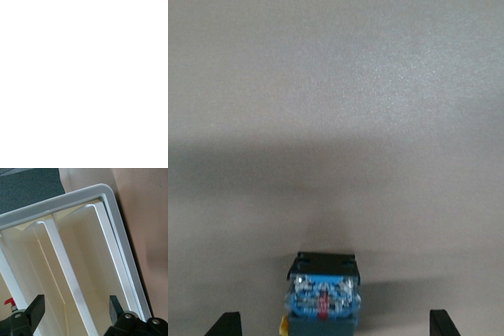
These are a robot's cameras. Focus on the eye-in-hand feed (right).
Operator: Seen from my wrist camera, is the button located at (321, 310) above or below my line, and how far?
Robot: 7 mm up
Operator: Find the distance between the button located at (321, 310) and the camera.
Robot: 156 mm
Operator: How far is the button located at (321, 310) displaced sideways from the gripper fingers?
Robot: 7 mm to the left
